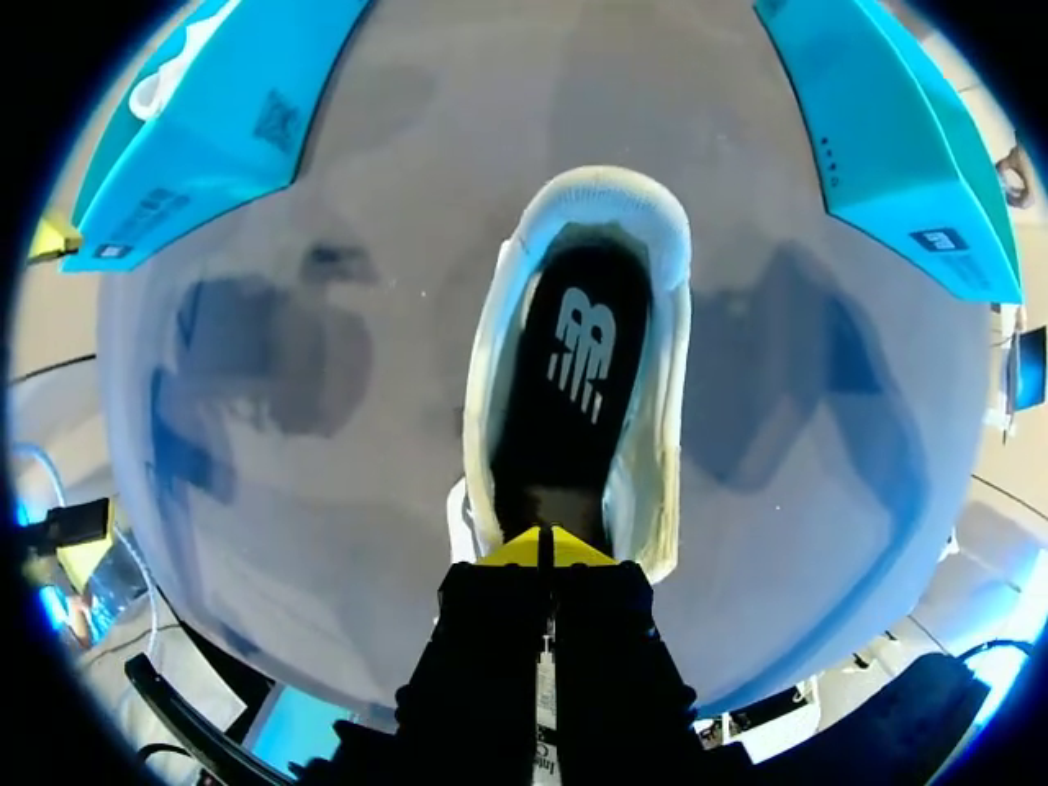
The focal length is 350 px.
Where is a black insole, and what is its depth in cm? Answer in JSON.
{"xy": [591, 303], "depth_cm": 14.5}
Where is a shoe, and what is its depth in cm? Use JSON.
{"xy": [580, 343], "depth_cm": 15.3}
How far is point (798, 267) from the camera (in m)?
0.186
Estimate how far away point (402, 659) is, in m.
0.251
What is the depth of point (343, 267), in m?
0.179
